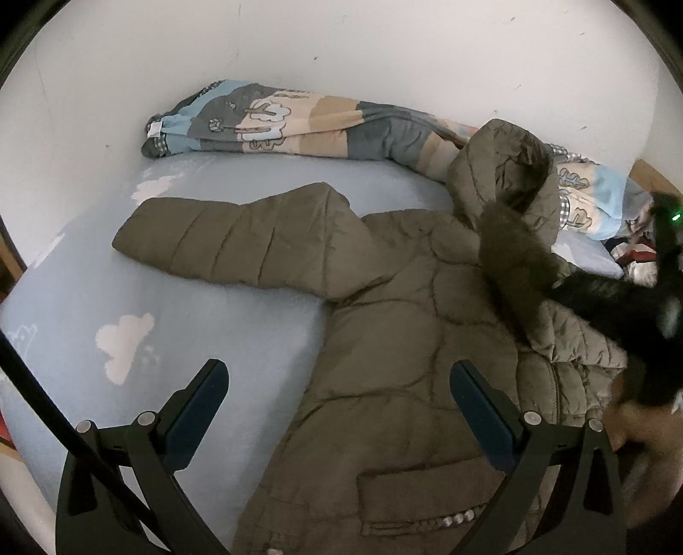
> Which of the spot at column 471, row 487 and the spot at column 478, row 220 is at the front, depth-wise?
The spot at column 471, row 487
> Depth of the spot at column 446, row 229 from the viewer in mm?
377 mm
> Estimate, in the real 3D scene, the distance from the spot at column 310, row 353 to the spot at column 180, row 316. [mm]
160 mm
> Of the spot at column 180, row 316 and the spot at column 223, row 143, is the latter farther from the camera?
Yes
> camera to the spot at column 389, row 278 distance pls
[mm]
280 mm
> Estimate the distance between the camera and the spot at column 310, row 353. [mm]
252 mm
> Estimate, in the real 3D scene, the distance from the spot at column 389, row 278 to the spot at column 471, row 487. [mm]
222 mm
